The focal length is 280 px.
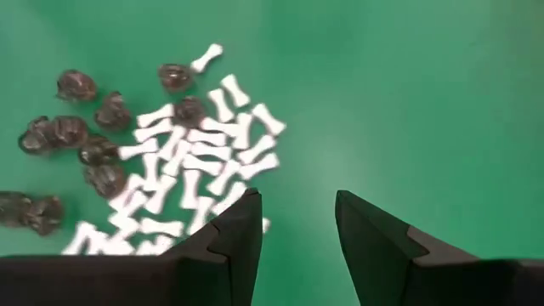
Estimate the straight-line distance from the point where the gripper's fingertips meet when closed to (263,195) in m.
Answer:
0.08

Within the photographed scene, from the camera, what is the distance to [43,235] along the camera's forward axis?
0.16 meters

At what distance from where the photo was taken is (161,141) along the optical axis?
18.5 cm

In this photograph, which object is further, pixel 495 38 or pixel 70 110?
pixel 495 38

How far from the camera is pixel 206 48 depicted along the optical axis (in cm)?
20.7

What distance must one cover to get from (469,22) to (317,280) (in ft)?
0.83

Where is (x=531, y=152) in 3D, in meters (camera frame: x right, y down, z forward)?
(0.196, -0.001, 0.207)

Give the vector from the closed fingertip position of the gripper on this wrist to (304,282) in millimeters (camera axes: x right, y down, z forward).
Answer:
(10, 62, 63)

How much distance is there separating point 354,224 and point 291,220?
0.329 feet

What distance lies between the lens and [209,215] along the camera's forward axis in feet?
0.58

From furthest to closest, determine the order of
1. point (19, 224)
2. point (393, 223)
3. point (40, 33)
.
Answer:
point (40, 33), point (19, 224), point (393, 223)

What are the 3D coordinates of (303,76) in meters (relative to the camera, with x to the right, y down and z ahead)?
(0.024, -0.058, 0.208)

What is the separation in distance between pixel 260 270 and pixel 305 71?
0.473 feet

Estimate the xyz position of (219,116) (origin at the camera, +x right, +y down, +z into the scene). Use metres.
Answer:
(-0.036, -0.026, 0.191)

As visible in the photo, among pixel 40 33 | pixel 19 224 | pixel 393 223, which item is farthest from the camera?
pixel 40 33

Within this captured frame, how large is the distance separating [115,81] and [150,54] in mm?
32

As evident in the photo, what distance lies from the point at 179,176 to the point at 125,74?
0.287ft

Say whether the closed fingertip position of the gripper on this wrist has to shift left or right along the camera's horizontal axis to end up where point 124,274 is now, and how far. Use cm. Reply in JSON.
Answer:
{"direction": "left", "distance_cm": 2.9}

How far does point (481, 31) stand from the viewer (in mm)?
240

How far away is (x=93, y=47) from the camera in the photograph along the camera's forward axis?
0.20 meters

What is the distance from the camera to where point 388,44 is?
0.751 ft

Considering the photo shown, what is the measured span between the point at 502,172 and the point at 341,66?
0.469ft

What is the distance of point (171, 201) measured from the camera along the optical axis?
177mm

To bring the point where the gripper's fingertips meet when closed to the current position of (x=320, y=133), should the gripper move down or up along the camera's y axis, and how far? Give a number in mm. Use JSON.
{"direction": "up", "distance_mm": 33}

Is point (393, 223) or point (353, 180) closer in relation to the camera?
point (393, 223)

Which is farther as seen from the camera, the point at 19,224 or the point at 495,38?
the point at 495,38

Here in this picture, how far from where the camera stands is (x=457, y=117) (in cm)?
21.4
